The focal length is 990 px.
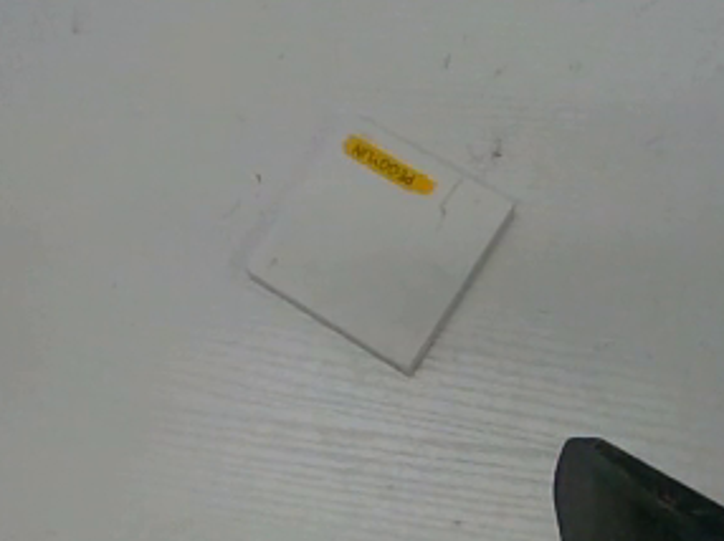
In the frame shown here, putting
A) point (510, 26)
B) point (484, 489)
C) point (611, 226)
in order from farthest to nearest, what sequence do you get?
point (510, 26) > point (611, 226) > point (484, 489)

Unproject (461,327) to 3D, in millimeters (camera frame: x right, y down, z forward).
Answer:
(38, 22, 379)

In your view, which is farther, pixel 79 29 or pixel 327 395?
pixel 79 29

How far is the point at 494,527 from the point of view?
14.05 inches

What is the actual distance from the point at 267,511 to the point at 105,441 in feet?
0.234

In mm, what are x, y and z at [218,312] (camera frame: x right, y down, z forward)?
(-57, 17, 391)

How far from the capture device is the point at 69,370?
39.1 cm

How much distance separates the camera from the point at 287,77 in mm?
417

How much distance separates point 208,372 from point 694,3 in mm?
241

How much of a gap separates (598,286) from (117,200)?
19.6cm

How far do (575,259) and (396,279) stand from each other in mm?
68

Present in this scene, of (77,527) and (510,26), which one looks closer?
(77,527)

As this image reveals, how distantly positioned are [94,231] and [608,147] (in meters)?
0.209

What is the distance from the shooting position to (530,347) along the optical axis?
374 mm

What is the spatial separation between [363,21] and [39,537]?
9.74 inches

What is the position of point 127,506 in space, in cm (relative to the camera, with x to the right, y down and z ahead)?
(-9.1, 9.2, 37.3)

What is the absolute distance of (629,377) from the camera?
36.7cm

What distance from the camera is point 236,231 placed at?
40.1cm

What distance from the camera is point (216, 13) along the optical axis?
1.409 ft

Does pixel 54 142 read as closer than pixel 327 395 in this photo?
No

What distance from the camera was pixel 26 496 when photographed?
0.378m

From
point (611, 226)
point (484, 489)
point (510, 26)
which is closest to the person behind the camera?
point (484, 489)

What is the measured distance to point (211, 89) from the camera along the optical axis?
420mm
